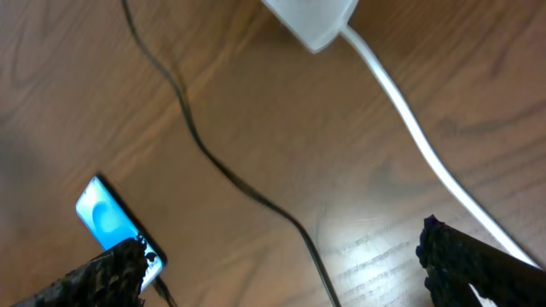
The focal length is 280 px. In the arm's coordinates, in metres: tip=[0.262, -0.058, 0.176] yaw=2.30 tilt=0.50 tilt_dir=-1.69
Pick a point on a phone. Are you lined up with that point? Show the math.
Phone: pixel (103, 211)
Spot straight below the gripper: (336, 176)
Offset right in the picture ≈ -0.310 m
Offset up in the picture ≈ -0.065 m
Picture right, in the arm's axes = (cos(yaw), sin(yaw)) = (cos(2.30), sin(2.30)) = (-0.666, 0.746)
Picture up, in the arm's axes = (-sin(yaw), cos(yaw)) = (-0.746, -0.666)
Move = offset right · picture right + offset up · picture up = -0.310 · (-0.666, 0.746) + (-0.065) · (-0.746, -0.666) = (0.255, -0.188) m
New position = tip + move = (0.262, -0.058) + (0.255, -0.188) = (0.517, -0.246) m
Distance to move = √(0.255² + (-0.188)²) = 0.317 m
Lined up (within 0.02 m)? 0.317 ≥ 0.02, so no
